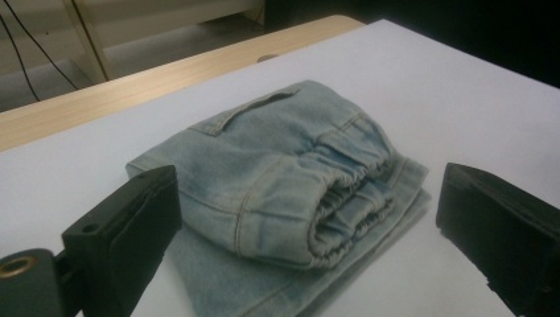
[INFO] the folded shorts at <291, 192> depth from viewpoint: 0.162 m
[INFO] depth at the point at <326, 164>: 0.198 m
